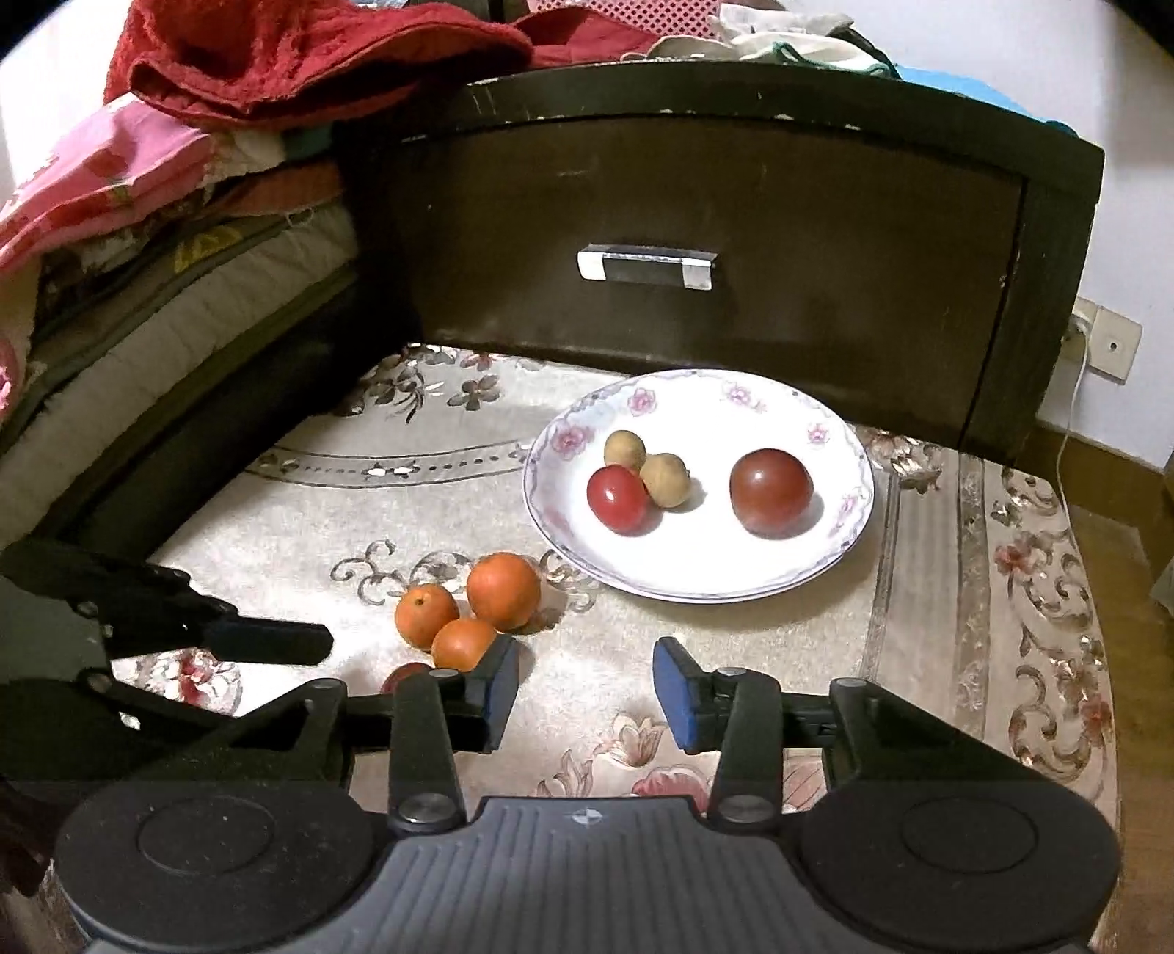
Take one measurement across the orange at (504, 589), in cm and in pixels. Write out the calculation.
True size ≈ 3.4 cm
Endpoints: (472, 570), (537, 609)
Apparent size = √((537 - 472)² + (609 - 570)²) = 76 px
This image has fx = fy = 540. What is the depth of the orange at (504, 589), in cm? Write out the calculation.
Distance = focal length × true size / apparent size = 540 × 3.4 / 76 = 24.2 cm
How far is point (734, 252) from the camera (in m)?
0.293
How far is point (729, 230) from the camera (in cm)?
28.4
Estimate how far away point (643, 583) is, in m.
0.245
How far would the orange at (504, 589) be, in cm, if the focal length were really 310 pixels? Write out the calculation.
Distance = focal length × true size / apparent size = 310 × 3.4 / 76 = 13.9 cm
